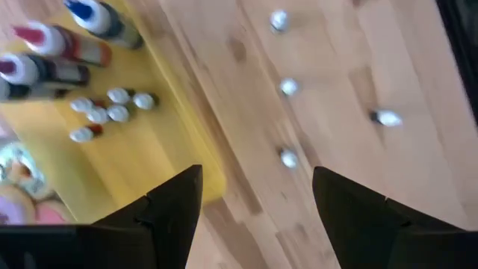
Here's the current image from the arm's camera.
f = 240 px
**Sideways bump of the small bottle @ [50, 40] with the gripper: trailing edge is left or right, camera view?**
right

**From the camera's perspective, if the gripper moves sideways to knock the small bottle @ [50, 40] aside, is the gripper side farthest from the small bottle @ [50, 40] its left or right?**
right

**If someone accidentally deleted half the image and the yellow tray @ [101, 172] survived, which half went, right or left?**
right

